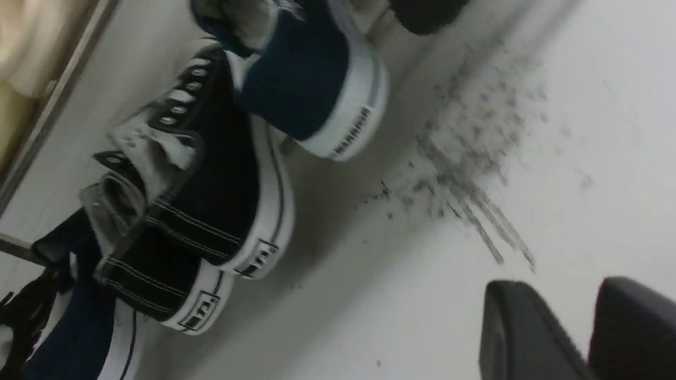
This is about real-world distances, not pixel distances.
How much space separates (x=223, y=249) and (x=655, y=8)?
27.1 centimetres

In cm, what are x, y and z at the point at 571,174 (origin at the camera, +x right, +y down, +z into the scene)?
(12.0, -0.8, 32.9)

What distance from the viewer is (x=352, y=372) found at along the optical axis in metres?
0.406

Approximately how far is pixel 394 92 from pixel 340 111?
6.36 inches

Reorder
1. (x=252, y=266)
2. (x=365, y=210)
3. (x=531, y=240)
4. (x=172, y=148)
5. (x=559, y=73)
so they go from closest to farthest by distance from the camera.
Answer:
(x=531, y=240) → (x=559, y=73) → (x=252, y=266) → (x=172, y=148) → (x=365, y=210)

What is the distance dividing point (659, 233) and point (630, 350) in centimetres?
20.8

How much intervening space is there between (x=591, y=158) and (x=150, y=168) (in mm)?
281

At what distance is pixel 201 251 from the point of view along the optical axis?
0.384 meters

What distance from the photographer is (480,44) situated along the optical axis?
433 millimetres

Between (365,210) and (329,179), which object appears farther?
(329,179)

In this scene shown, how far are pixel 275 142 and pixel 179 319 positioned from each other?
0.139 meters

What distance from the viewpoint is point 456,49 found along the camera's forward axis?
0.453 m

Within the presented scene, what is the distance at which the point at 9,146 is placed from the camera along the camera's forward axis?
43.3cm

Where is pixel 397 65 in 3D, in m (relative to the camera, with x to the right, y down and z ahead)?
(0.049, -0.103, 0.515)

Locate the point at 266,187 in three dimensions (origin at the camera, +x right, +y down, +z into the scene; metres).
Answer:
(-0.046, -0.002, 0.396)

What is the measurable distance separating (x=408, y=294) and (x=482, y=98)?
0.135 m

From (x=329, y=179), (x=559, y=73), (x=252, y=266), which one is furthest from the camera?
(x=329, y=179)

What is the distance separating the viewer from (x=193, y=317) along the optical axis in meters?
0.418

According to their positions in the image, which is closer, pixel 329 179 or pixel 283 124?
pixel 283 124

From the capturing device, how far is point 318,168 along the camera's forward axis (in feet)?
1.826

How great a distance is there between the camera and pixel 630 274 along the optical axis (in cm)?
28.3

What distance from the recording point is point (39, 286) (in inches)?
23.95

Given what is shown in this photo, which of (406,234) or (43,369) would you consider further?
(43,369)
